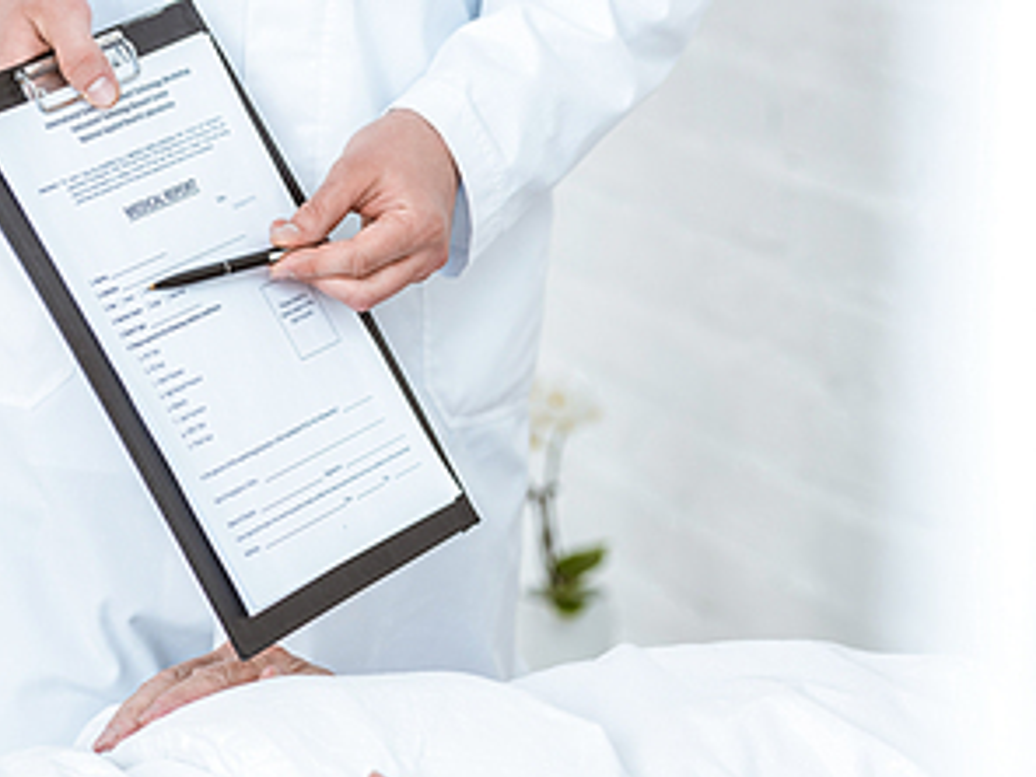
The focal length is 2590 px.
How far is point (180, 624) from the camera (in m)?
1.577
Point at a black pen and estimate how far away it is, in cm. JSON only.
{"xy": [222, 267], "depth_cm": 135.1}
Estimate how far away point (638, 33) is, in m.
1.533
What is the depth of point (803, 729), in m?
1.307
